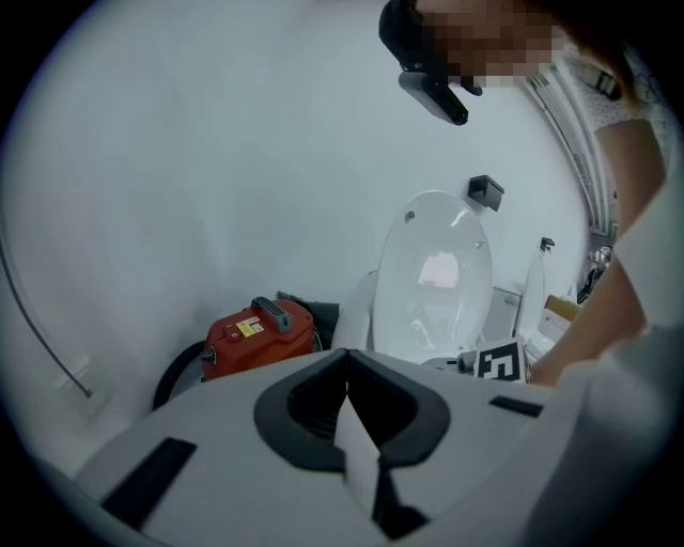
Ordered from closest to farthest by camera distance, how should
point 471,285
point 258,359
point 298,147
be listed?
point 258,359 < point 471,285 < point 298,147

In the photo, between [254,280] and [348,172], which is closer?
[348,172]

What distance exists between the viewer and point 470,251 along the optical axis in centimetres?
36.6

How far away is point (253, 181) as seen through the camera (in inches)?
20.27

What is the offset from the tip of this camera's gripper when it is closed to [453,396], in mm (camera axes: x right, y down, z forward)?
(35, -4, -63)

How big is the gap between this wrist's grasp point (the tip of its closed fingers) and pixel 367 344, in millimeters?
209

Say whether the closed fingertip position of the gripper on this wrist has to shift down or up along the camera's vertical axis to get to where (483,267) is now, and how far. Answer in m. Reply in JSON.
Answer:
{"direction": "up", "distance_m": 0.068}

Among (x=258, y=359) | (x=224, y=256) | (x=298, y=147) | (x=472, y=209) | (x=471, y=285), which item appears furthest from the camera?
(x=472, y=209)

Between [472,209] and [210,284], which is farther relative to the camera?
[472,209]

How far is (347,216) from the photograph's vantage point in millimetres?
606

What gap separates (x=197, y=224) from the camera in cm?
47.7

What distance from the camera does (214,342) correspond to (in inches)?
10.71

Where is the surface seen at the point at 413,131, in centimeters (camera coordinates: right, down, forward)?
(29.6, -60.8, 53.1)

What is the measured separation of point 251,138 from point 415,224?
0.666 meters

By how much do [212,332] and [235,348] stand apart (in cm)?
8.6

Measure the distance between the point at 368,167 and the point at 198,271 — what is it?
79.2 centimetres

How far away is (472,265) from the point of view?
0.369 metres

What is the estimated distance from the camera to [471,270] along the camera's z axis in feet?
1.212

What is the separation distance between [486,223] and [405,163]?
582mm

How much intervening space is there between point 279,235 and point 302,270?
167 millimetres

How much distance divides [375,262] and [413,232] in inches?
14.20

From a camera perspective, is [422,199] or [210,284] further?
[210,284]

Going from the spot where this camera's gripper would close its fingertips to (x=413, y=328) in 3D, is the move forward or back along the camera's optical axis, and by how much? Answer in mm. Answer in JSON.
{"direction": "forward", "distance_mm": 224}

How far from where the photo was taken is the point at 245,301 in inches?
25.09

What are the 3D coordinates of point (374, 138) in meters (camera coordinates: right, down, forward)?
(0.121, -0.537, 0.526)

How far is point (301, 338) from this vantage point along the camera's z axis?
36.6 centimetres

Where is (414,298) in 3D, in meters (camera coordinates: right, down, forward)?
(0.151, 0.055, 0.330)
